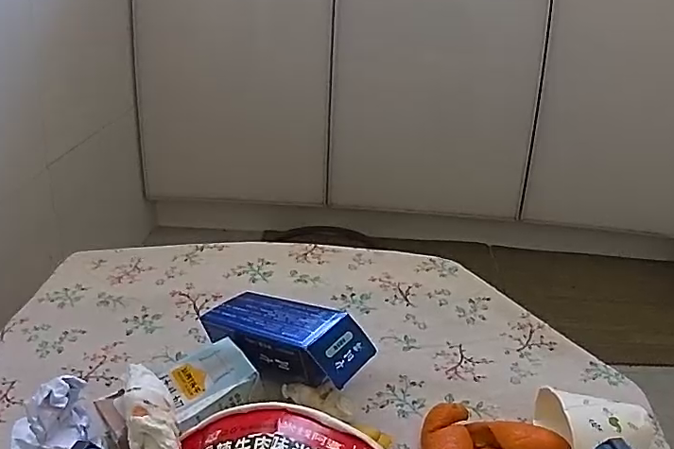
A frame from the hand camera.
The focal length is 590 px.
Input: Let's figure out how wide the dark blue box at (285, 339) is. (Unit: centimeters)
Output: 6.4 cm
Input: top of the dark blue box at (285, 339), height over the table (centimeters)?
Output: 6.1 cm
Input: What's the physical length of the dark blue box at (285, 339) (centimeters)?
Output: 14.1 cm
